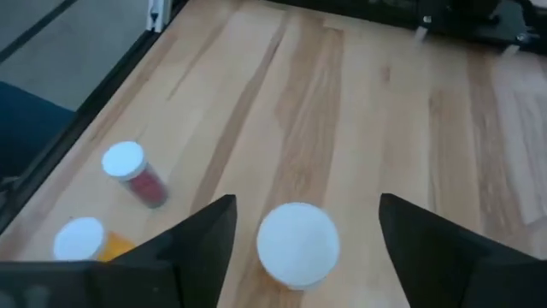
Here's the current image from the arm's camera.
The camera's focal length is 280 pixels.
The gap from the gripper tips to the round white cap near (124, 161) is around 12.8 centimeters.
